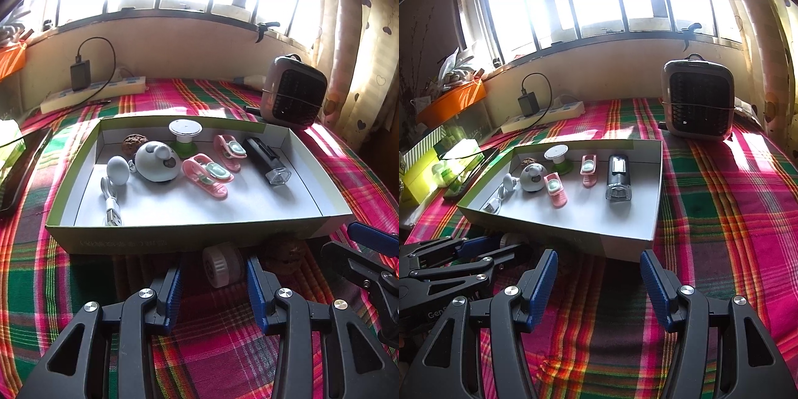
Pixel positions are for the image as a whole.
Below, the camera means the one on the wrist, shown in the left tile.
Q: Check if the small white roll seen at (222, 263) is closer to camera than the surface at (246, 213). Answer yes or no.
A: yes
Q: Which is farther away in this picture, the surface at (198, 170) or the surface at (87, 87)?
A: the surface at (87, 87)
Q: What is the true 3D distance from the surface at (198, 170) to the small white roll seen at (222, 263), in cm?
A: about 9.0 cm
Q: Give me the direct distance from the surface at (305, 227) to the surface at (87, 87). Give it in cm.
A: about 47.3 cm
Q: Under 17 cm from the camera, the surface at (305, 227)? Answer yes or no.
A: yes
